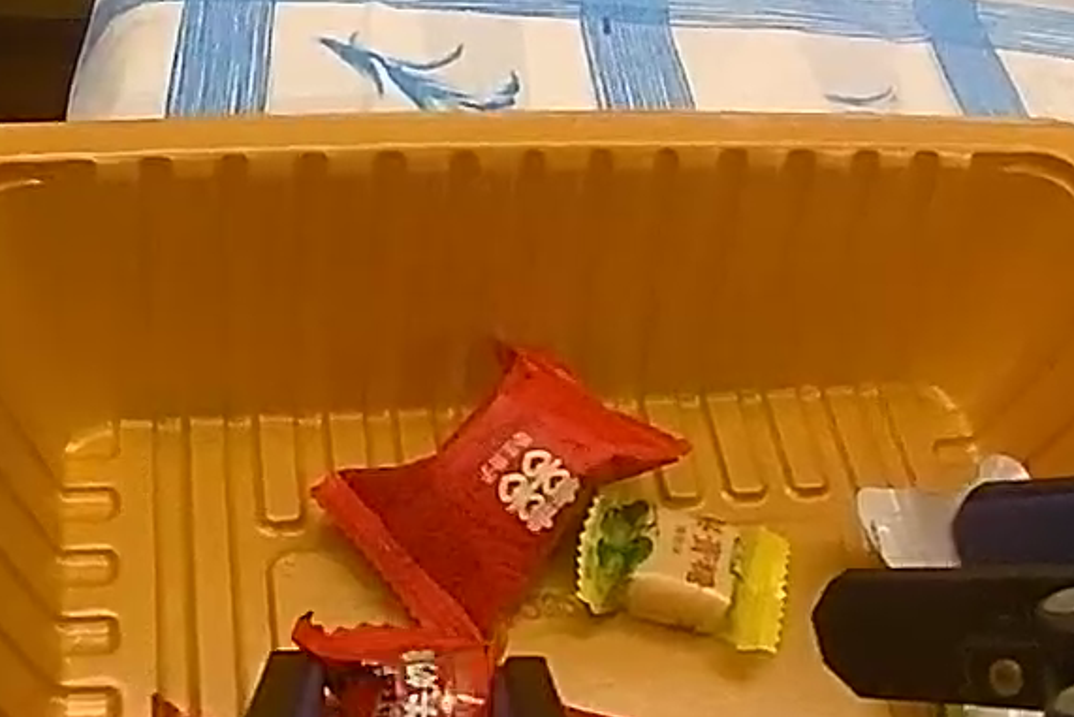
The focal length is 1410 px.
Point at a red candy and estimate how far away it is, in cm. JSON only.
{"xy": [465, 524], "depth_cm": 28.1}
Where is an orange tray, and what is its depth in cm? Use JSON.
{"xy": [130, 337], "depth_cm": 29.8}
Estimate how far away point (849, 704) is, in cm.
28.0
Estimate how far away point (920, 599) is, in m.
0.176
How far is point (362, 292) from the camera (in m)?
0.301
